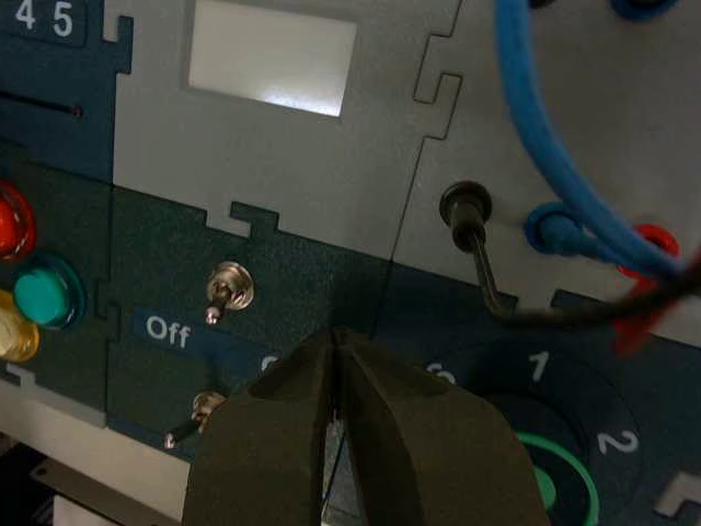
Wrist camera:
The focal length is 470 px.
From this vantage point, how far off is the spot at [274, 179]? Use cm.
14.2 cm.
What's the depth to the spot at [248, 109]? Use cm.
13.7 cm.
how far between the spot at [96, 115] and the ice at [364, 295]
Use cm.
No ice in view.
